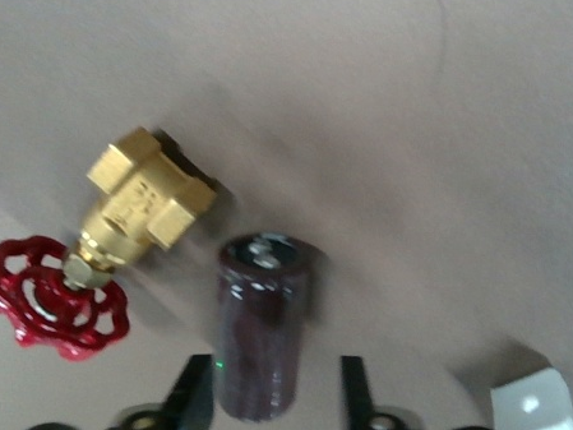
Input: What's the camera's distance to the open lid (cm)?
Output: I can't see the open lid here.
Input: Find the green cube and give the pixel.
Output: The camera can't see the green cube from here.
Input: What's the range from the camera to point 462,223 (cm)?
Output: approx. 15.6 cm
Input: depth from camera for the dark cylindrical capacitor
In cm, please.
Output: approx. 15.7 cm
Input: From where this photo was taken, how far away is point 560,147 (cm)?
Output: approx. 13.9 cm
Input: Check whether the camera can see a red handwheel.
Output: yep
